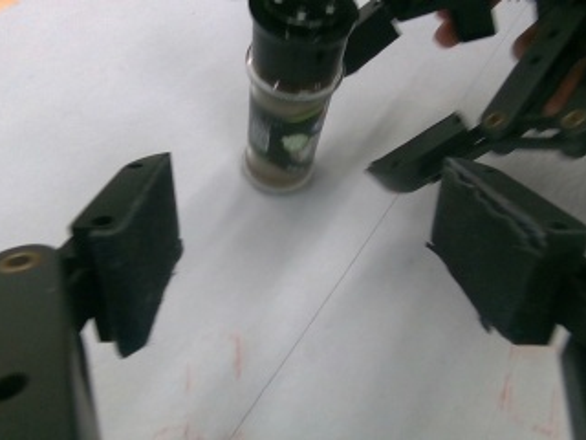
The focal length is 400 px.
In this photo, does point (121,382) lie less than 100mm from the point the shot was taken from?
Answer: no
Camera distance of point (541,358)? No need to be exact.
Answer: 20cm
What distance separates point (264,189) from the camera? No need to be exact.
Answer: 22cm
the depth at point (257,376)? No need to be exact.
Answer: 18cm
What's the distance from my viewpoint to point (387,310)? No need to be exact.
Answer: 20cm
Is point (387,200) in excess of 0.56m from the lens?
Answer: no
